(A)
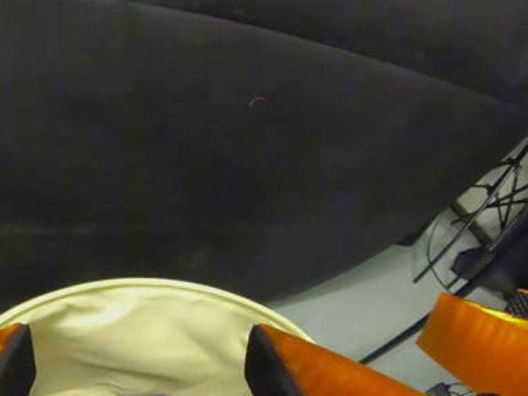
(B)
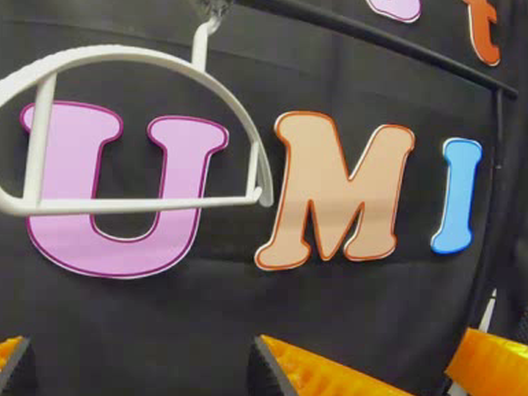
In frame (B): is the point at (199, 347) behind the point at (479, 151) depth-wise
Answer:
No.
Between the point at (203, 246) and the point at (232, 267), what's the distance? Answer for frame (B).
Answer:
0.064 meters.
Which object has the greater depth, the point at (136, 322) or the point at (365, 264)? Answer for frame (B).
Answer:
The point at (365, 264).
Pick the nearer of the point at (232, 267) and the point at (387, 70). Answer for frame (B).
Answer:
The point at (232, 267).
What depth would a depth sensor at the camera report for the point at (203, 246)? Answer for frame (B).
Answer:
0.638 meters.
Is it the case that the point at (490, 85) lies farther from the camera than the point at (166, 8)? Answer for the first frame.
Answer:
Yes.
